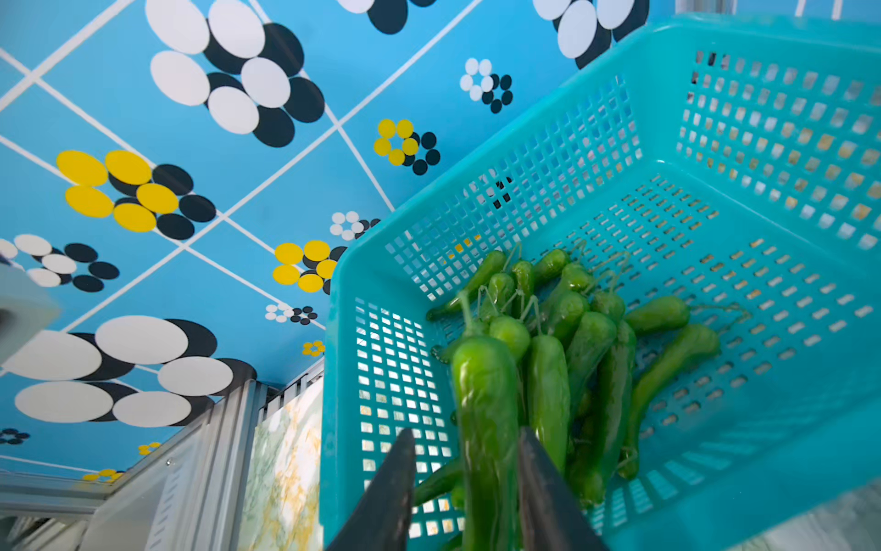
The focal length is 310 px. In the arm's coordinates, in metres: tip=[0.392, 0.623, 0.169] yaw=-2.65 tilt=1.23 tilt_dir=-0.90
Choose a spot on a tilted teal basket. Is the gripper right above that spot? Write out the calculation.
Tilted teal basket: at (715, 143)
Going straight down, the gripper lands at: (561, 508)
Offset right in the picture ≈ 0.181 m
Offset up in the picture ≈ 0.216 m
Picture right, in the arm's axes = (cos(yaw), sin(yaw)) = (cos(-2.65), sin(-2.65)) = (-0.882, -0.472)
Picture up, in the arm's axes = (-sin(yaw), cos(yaw)) = (0.472, -0.882)
Move = offset right × picture right + offset up × picture up = 0.181 × (-0.882, -0.472) + 0.216 × (0.472, -0.882) = (-0.058, -0.276) m
Target = tip + move = (0.392, 0.623) + (-0.058, -0.276) = (0.334, 0.347) m
Distance to move = √((-0.058)² + (-0.276)²) = 0.282 m
Lined up (within 0.02 m)? 0.282 ≥ 0.02, so no
